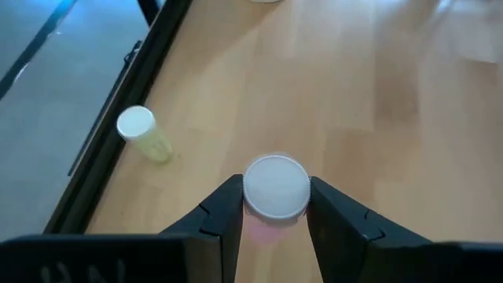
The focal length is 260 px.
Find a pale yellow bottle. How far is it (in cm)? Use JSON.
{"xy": [138, 130], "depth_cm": 18.9}
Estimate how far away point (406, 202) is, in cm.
22.6
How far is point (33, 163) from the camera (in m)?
1.11
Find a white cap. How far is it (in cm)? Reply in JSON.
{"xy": [277, 183], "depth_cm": 9.8}
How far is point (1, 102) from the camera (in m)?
1.27
